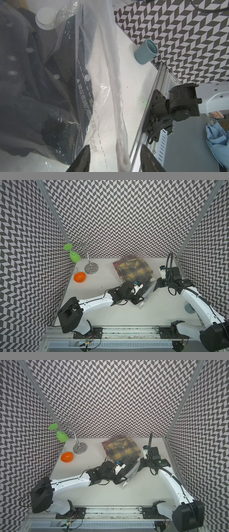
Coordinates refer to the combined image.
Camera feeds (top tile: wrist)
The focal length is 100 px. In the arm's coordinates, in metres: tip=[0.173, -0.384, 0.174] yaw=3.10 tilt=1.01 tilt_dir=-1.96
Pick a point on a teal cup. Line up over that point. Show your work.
Teal cup: pixel (145, 52)
Spot straight below the gripper: (74, 141)
Offset right in the picture ≈ 0.229 m
Offset up in the picture ≈ 0.303 m
Picture right, in the arm's axes = (cos(yaw), sin(yaw)) = (cos(3.10), sin(3.10)) = (-0.999, 0.042)
Picture up, in the arm's axes = (-sin(yaw), cos(yaw)) = (-0.042, -0.999)
Move = offset right · picture right + offset up · picture up = 0.229 · (-0.999, 0.042) + 0.303 · (-0.042, -0.999) = (-0.241, -0.293) m
Goal = tip + move = (0.173, -0.384) + (-0.241, -0.293) = (-0.068, -0.677) m
Length of the move = √((-0.241)² + (-0.293)²) = 0.379 m
Lined up before moving (within 0.02 m)? 0.379 ≥ 0.02, so no
